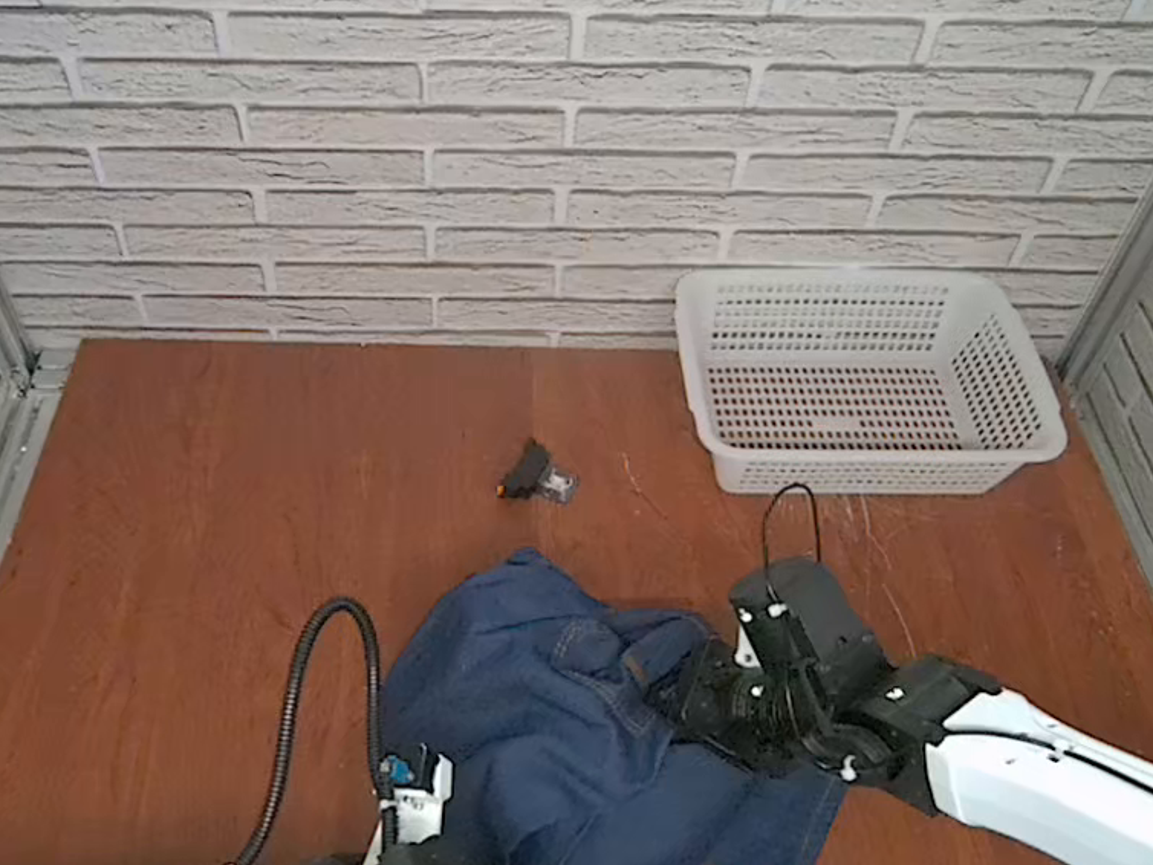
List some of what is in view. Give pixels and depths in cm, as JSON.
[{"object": "white plastic laundry basket", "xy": [913, 384], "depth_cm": 123.3}, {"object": "small black clip object", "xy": [531, 476], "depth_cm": 111.9}]
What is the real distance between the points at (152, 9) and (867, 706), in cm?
81.8
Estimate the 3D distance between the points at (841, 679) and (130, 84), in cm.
81.3
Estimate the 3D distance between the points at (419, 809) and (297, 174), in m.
0.653
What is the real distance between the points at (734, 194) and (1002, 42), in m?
0.271
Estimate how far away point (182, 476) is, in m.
1.146
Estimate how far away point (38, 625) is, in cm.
102.8
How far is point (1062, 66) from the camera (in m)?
1.019
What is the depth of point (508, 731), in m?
0.852
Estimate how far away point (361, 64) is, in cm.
101.7
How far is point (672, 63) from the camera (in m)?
1.020
